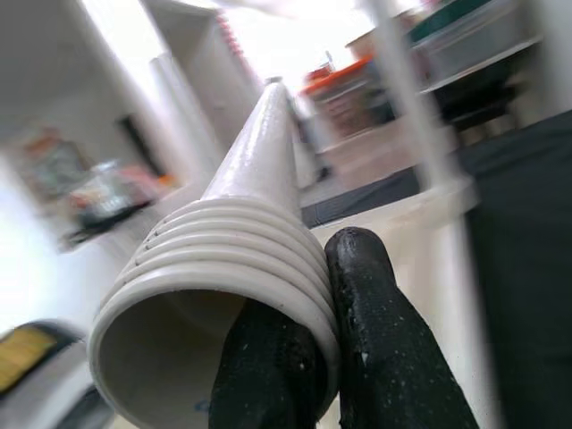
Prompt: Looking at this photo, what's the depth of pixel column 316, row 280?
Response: 2.7 in

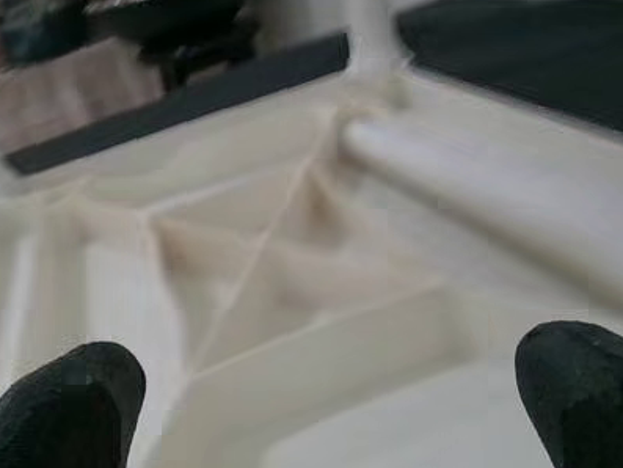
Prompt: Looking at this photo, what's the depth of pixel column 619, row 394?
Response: 3.0 in

